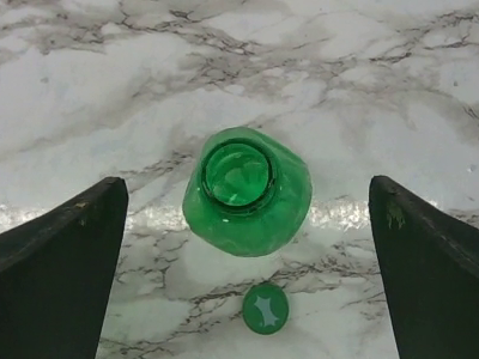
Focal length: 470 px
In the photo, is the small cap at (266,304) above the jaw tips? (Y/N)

N

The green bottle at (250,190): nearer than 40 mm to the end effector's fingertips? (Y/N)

Y

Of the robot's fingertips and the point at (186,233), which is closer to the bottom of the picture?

the point at (186,233)

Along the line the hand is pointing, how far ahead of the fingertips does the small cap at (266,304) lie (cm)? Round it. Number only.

2

